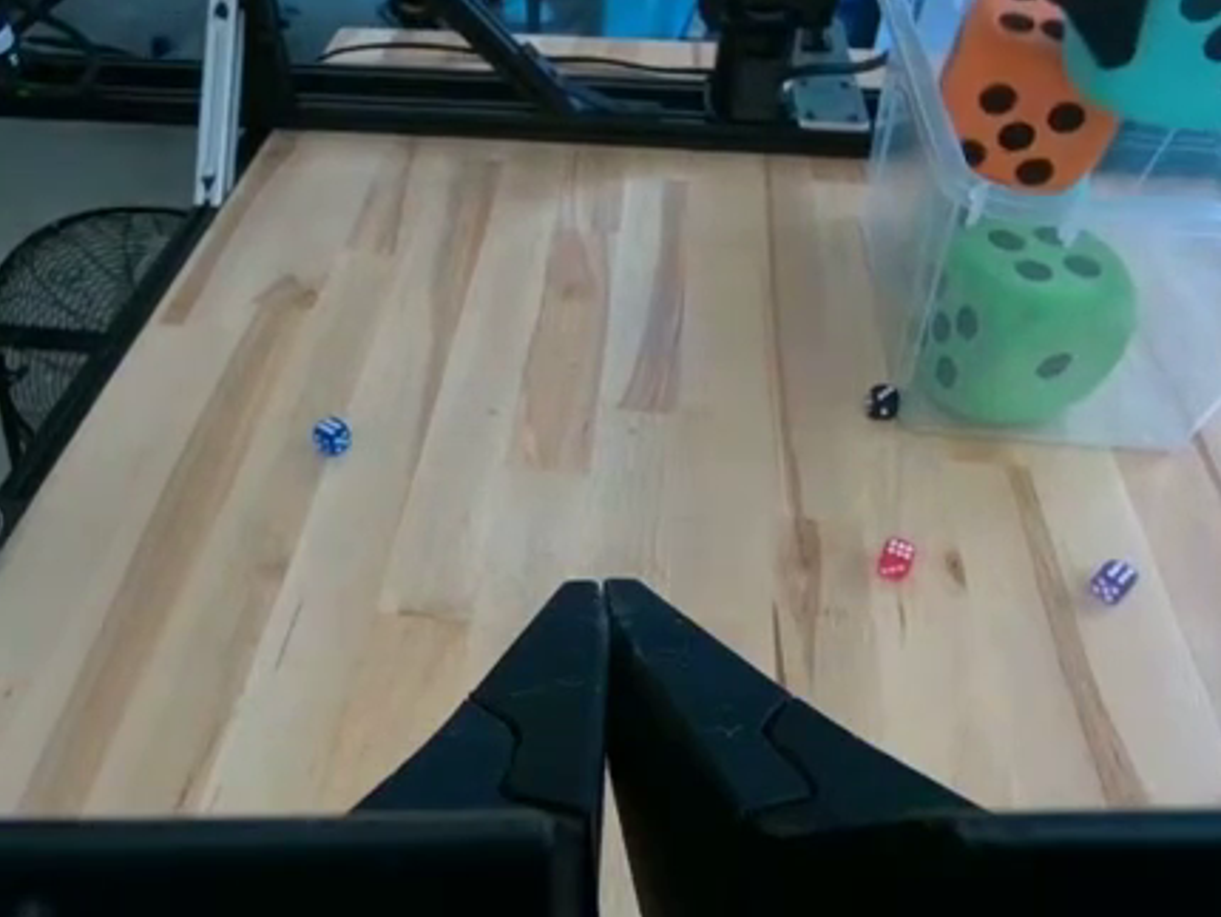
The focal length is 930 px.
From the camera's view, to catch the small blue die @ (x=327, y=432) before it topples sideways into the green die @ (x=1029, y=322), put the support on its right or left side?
right
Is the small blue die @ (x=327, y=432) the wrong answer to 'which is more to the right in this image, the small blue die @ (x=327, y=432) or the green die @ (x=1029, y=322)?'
yes
